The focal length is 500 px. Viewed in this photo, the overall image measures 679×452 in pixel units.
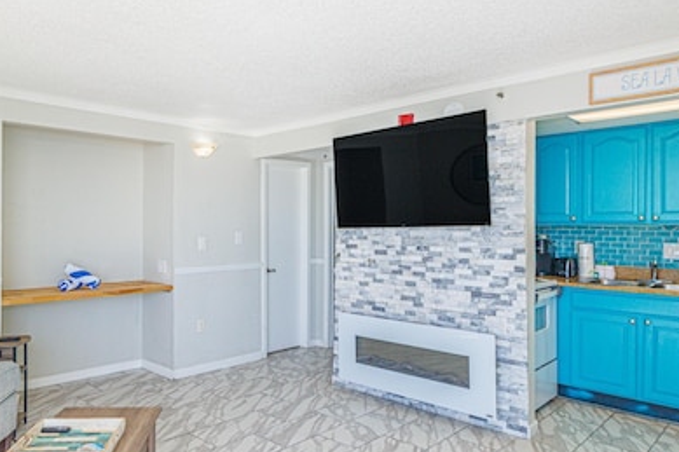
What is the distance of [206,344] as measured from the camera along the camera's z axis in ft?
14.9

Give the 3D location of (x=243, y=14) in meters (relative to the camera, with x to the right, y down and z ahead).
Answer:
(-0.45, -0.96, 2.28)

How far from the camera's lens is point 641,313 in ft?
12.5

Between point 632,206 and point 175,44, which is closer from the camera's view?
point 175,44

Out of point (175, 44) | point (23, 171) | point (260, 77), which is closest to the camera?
point (175, 44)

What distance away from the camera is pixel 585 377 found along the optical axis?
13.2 feet

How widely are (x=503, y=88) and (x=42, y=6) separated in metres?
2.68

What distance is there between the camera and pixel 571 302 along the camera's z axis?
4.11 meters

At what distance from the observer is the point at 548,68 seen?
319cm

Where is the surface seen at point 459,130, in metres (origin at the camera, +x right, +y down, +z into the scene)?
(0.75, -0.61, 3.39)

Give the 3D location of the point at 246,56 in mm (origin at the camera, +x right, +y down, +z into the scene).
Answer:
(-536, -956, 2821)

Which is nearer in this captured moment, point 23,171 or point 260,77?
point 260,77

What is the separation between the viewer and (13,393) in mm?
2694

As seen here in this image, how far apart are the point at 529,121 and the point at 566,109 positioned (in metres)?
0.22

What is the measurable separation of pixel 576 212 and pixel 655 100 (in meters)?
1.54

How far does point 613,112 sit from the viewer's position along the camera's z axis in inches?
141

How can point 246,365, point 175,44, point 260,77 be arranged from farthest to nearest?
point 246,365, point 260,77, point 175,44

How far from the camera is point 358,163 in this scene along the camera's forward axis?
156 inches

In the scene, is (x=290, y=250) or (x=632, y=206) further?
(x=290, y=250)

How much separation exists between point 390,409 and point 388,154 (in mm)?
1869

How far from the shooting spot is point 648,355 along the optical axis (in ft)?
12.4

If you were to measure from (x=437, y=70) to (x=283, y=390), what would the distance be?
2.67 meters

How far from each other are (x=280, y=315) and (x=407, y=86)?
9.41 feet
